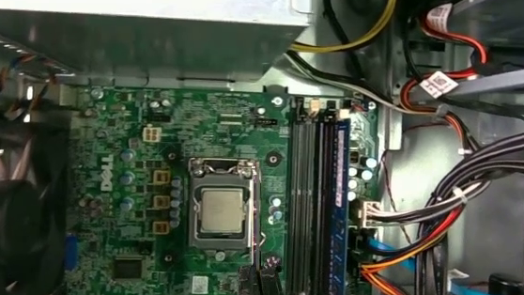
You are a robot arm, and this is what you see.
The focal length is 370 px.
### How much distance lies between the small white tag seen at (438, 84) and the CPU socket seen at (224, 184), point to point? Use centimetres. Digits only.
15.2

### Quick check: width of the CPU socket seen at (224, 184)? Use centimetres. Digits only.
4.7

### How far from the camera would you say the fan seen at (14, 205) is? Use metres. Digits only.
0.164

